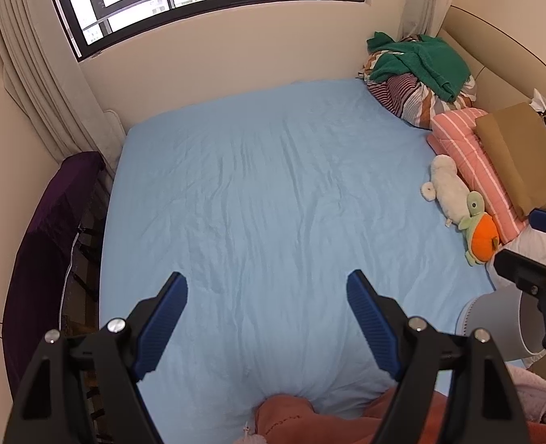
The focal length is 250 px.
[INFO] distance from camera to pixel column 194, row 221: 81.2cm
[INFO] est. distance pixel column 382, row 348 to pixel column 142, row 382: 77.3cm
[INFO] pixel column 343, row 73 distance to camera: 122.3cm
[INFO] Euclidean distance pixel column 194, row 221 to pixel column 306, row 266: 39.9cm
